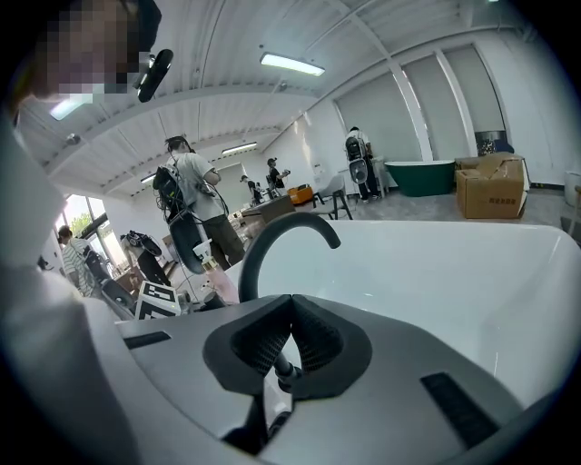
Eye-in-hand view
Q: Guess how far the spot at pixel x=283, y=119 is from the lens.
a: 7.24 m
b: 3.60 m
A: b: 3.60 m
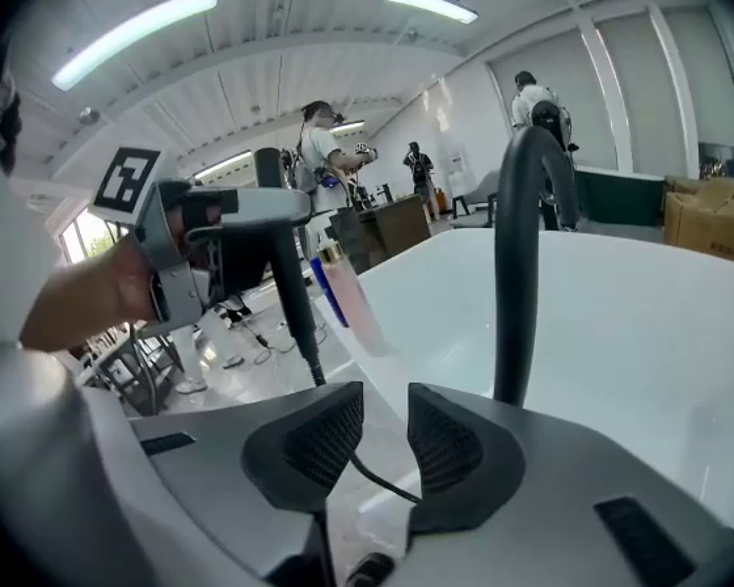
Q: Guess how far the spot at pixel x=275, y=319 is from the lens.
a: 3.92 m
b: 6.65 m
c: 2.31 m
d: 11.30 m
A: c: 2.31 m
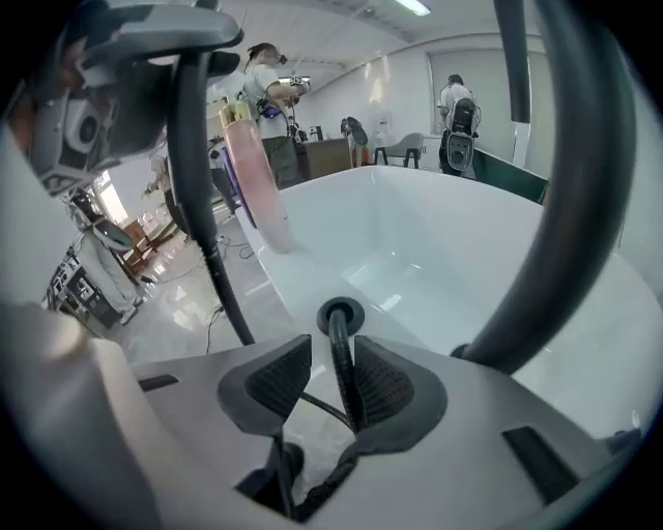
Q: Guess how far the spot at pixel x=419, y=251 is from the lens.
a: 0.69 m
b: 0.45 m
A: a: 0.69 m
